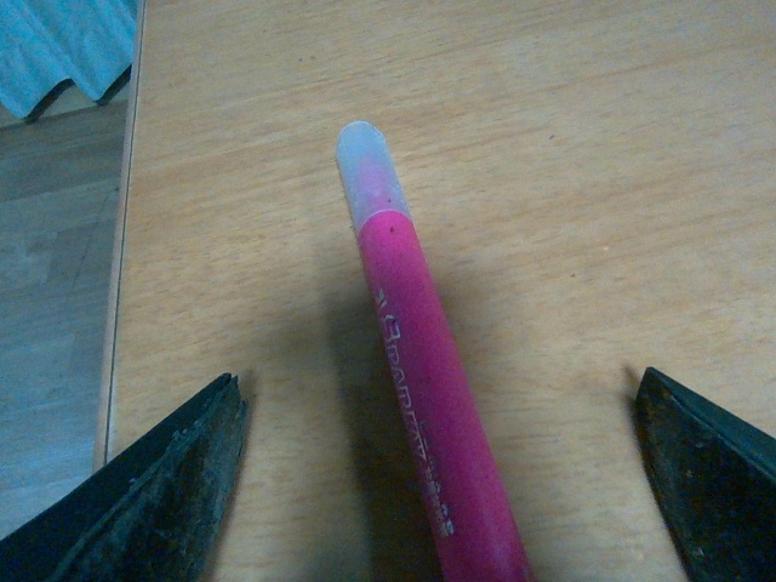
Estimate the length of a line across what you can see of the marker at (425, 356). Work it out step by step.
Real span ≈ 1.3 cm
Edge pixels: (391, 368), (456, 347)
Span in pixels = √((456 - 391)² + (368 - 347)²) = 68 px
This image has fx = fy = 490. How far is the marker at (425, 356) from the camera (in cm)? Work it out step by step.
Depth = focal length × real span / span in pixels = 490 × 1.3 / 68 = 9.4 cm
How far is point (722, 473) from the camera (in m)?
0.08
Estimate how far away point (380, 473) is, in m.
0.10
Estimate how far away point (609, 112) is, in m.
0.15
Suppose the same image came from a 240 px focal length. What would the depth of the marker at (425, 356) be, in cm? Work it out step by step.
Depth = focal length × real span / span in pixels = 240 × 1.3 / 68 = 4.6 cm
